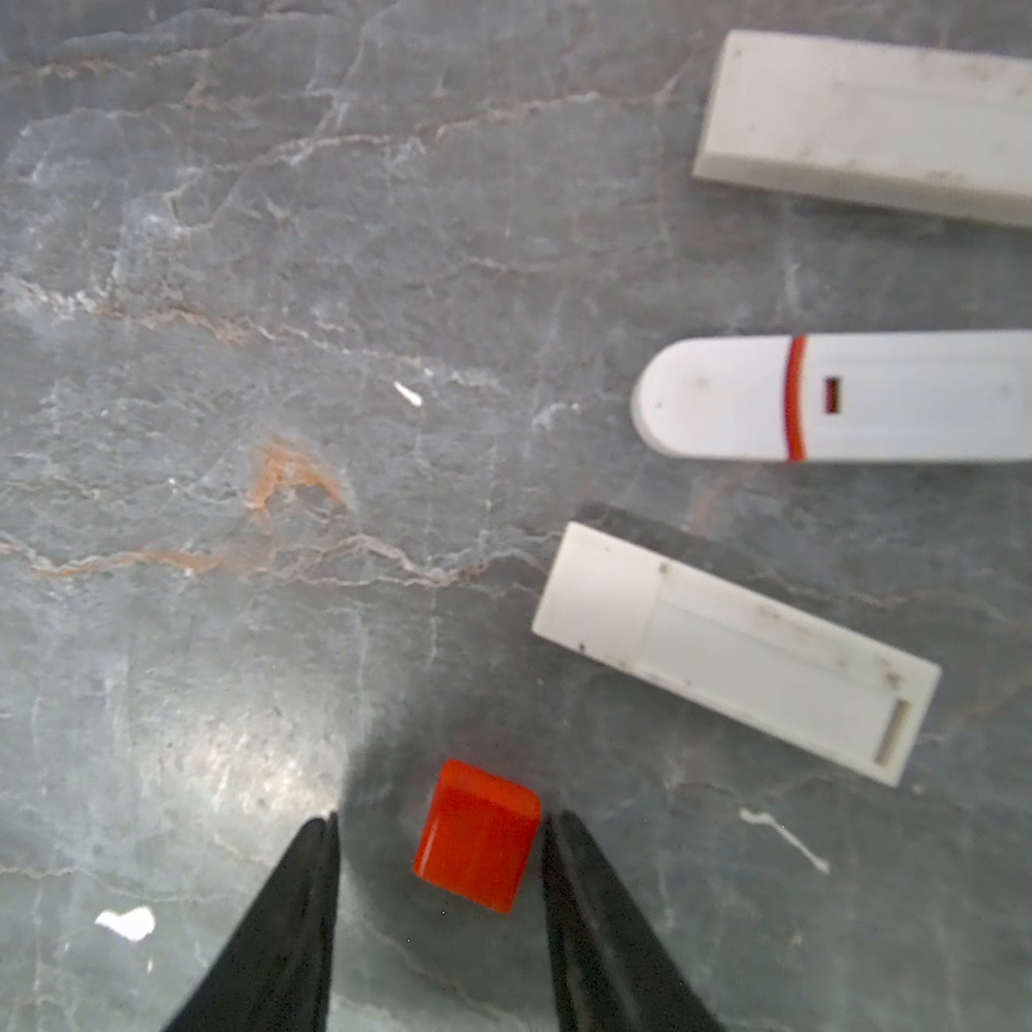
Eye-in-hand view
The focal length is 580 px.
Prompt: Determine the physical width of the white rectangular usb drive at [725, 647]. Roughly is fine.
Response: ~0.02 metres

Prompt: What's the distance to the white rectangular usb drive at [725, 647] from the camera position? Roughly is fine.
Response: ~0.09 metres

